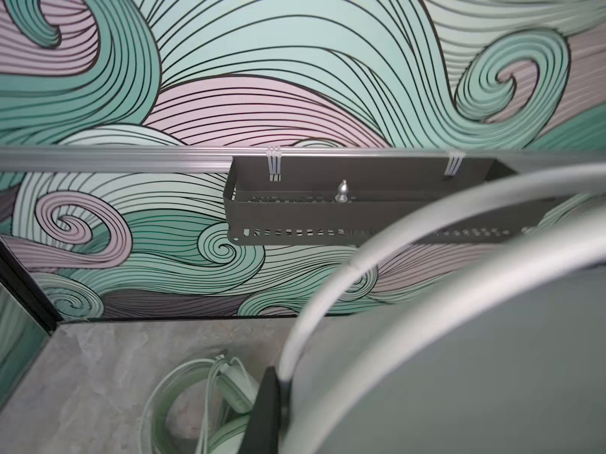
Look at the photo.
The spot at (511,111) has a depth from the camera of forty-two centimetres.
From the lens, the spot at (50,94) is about thirty-four centimetres away.
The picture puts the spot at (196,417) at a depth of forty-five centimetres.
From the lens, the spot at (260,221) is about thirty centimetres away.
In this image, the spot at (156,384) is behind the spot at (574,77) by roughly eight centimetres.
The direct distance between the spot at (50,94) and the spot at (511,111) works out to sixty-eight centimetres.
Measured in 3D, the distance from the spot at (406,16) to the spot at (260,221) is thirty centimetres.
